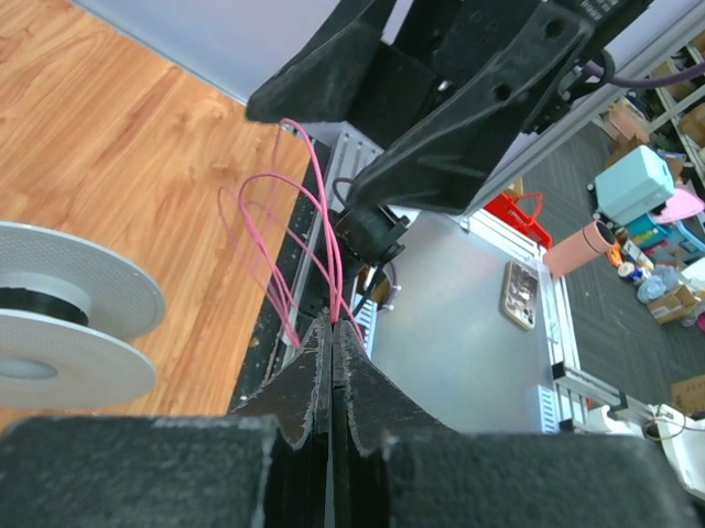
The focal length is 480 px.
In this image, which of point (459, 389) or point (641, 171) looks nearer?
point (459, 389)

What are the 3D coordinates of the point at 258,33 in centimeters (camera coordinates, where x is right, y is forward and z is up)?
(-15.6, 78.0, 38.1)

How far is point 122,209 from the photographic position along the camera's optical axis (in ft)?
1.87

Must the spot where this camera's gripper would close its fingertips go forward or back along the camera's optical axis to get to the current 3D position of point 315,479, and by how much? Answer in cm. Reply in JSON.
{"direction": "back", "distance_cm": 10.0}

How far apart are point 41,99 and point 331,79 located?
0.52 m

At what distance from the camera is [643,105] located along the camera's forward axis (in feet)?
16.19

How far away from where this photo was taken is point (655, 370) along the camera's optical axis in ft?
9.60

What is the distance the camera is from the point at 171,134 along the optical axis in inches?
26.46

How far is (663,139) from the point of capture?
469.6 centimetres

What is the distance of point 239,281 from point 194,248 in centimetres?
7.1

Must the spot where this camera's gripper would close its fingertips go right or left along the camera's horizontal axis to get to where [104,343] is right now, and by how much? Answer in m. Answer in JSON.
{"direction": "left", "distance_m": 0.161}

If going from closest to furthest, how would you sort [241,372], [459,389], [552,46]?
[552,46], [241,372], [459,389]

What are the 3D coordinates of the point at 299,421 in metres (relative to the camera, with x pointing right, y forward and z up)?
(-0.008, 0.071, -0.024)

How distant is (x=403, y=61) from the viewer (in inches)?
10.01

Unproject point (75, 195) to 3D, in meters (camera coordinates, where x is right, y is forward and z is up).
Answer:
(-0.326, 0.546, 0.081)

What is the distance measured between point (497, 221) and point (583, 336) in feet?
6.38

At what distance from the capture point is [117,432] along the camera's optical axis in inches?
1.33

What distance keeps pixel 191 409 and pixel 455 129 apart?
42.1cm

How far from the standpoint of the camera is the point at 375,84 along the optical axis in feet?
0.88

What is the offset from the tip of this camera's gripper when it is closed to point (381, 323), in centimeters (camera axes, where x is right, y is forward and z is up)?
(4.8, 55.4, -7.0)

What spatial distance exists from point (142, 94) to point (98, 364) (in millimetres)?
485

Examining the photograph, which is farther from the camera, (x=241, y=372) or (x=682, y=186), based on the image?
(x=682, y=186)

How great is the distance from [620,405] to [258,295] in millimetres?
702

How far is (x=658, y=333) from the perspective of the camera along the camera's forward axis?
319.5cm

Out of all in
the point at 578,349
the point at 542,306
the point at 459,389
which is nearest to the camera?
the point at 459,389

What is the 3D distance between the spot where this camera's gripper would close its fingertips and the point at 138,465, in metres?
0.12

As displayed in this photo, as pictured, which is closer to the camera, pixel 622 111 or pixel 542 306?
pixel 542 306
